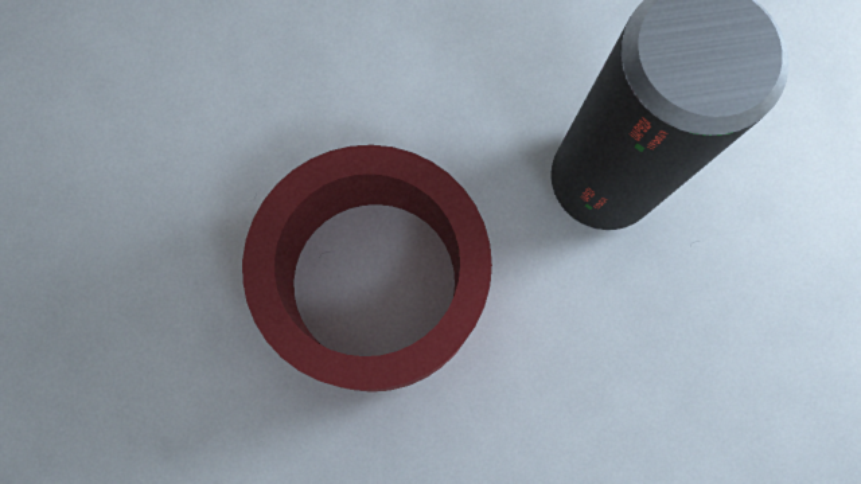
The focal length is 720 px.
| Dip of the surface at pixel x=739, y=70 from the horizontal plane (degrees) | 0 |
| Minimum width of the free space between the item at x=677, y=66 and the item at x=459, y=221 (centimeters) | 4.5 |
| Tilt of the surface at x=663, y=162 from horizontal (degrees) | 90 |
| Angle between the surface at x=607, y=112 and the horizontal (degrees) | 90 |
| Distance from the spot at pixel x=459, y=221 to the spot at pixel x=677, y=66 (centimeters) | 11.0 |
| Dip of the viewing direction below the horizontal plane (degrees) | 77 |
